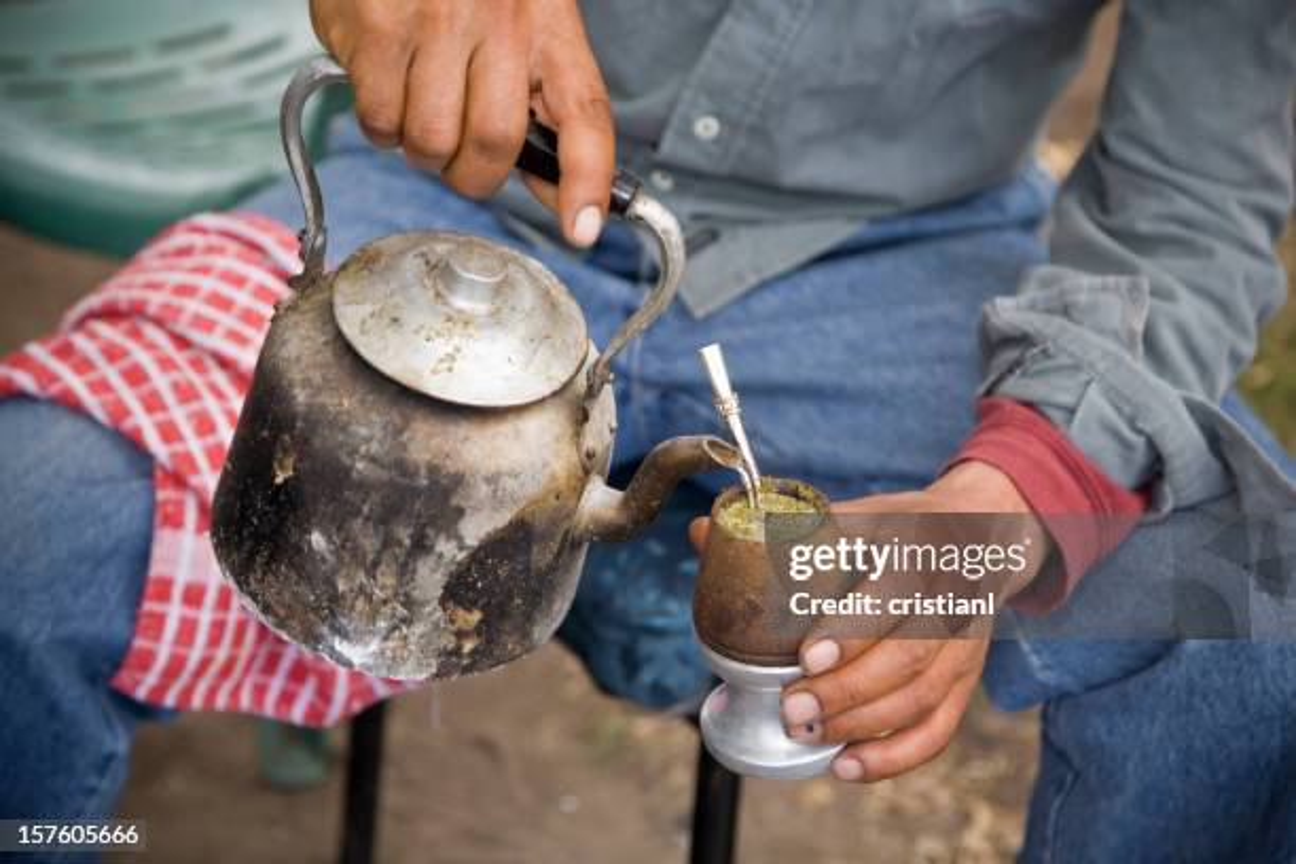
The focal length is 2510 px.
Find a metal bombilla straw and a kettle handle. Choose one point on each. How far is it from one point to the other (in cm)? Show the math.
Metal bombilla straw: at (731, 418), depth ~ 118.0 cm
Kettle handle: at (526, 162), depth ~ 125.6 cm
Difference across the image ~ 16.3 cm
Depth difference = 125.6 - 118.0 = 7.6 cm
Distance = sqrt(difference across the image**2 + depth difference**2) = sqrt(16.3**2 + 7.6**2) = 18.0 cm
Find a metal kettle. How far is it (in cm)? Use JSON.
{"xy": [433, 439], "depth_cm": 114.4}
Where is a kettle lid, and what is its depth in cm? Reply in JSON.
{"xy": [460, 318], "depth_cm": 115.3}
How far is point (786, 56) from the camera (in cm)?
150.6
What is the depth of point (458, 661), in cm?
120.2
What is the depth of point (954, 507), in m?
1.325
